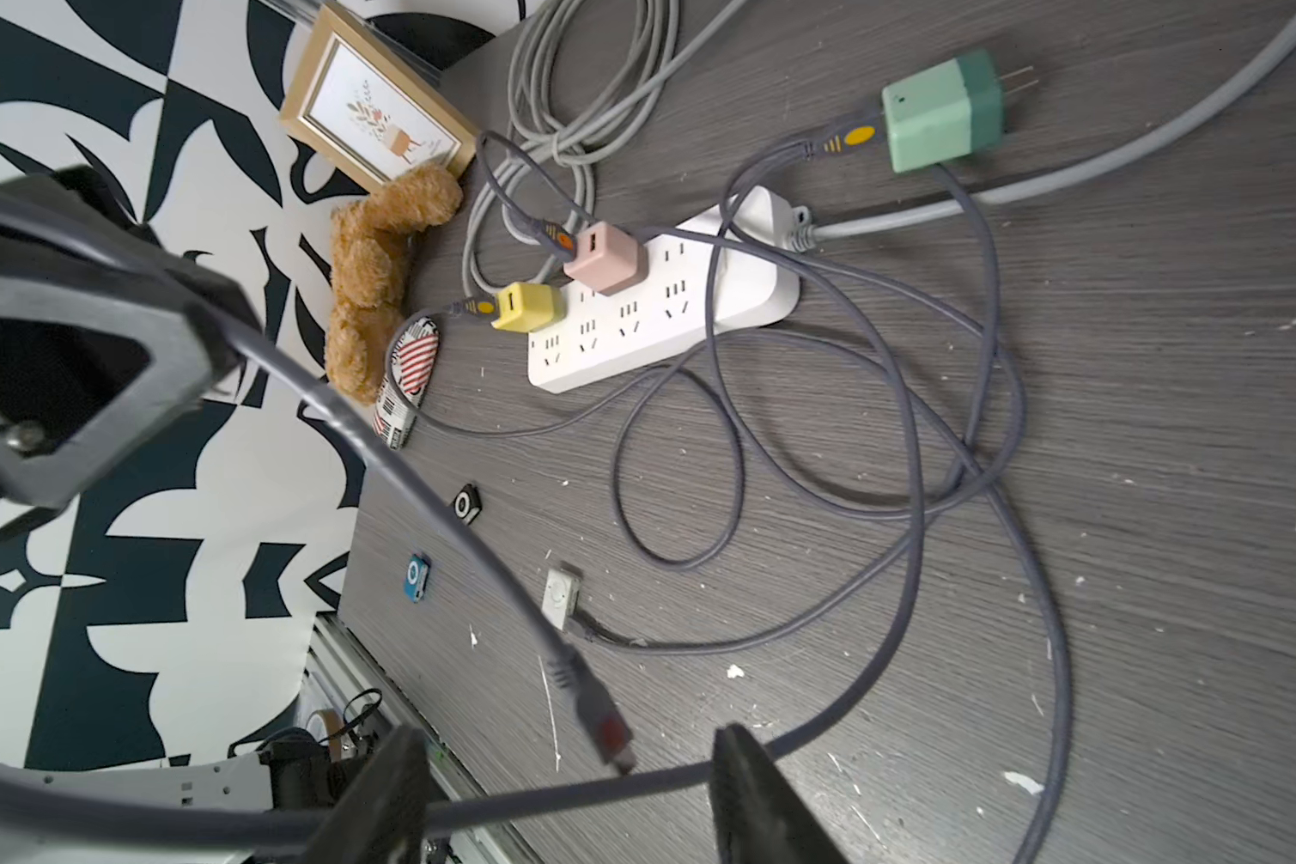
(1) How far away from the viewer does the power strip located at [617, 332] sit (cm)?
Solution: 41.8 cm
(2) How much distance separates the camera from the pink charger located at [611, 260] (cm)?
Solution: 37.9 cm
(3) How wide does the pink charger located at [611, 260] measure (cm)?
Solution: 5.0 cm
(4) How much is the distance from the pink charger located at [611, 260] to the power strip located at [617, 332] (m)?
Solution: 0.055 m
